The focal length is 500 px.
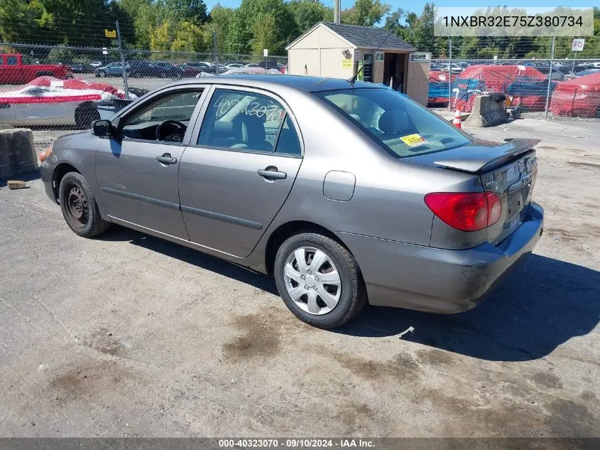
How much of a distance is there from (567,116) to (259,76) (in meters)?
16.0

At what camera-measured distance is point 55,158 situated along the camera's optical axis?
5.24m

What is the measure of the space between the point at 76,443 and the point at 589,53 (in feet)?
168

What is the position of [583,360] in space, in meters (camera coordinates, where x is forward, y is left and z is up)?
(3.19, -1.79, -0.86)

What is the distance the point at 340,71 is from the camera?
699 inches

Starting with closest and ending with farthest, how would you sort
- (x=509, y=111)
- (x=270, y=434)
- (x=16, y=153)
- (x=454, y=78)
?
(x=270, y=434) → (x=16, y=153) → (x=509, y=111) → (x=454, y=78)

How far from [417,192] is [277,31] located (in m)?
55.5

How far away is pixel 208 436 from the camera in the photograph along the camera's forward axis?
8.48 feet

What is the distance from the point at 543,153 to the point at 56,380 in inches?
394

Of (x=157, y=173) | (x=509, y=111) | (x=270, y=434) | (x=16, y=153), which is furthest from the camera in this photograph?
(x=509, y=111)

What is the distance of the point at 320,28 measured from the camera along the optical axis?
17.8m

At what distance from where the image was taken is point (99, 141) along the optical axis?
4.77 metres

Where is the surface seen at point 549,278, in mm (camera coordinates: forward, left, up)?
(4371, -2164, -461)

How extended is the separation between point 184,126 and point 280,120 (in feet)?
5.40

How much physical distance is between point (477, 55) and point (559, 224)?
49.1 metres

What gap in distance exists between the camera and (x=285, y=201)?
3.43 metres

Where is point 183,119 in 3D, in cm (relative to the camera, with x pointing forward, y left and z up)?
(516, 119, 107)

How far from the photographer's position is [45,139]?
11.4m

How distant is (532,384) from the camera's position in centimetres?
297

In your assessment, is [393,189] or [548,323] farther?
[548,323]

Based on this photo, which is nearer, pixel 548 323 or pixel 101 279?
pixel 548 323

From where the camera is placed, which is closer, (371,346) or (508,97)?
(371,346)

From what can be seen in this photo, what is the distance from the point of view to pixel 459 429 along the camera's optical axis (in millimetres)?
2621
